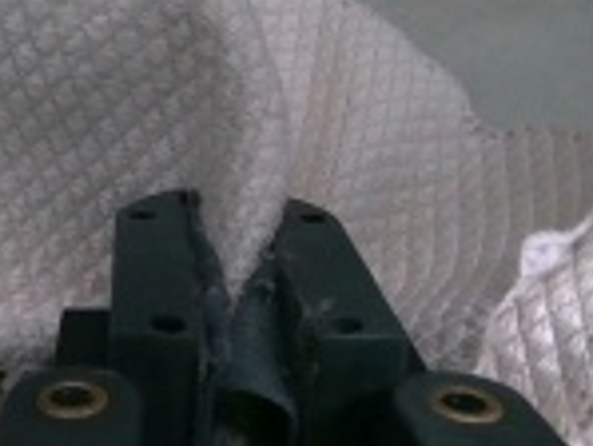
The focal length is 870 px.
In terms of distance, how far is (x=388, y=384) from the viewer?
0.260 feet

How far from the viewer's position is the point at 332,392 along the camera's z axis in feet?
0.257

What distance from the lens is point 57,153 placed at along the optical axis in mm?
114

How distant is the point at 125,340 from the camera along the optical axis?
0.076 m

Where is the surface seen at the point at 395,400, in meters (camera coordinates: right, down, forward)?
(0.008, 0.015, 0.074)

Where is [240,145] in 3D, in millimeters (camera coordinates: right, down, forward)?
(-7, -10, 108)

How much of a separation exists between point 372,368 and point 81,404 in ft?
0.085

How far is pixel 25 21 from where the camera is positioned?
0.109 metres

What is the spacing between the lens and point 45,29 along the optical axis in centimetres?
11.0

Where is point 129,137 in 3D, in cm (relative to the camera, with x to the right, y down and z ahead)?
(-2.3, -1.2, 11.5)

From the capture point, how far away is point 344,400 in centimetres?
7.9

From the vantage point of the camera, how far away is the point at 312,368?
78 millimetres

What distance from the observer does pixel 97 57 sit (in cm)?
11.2
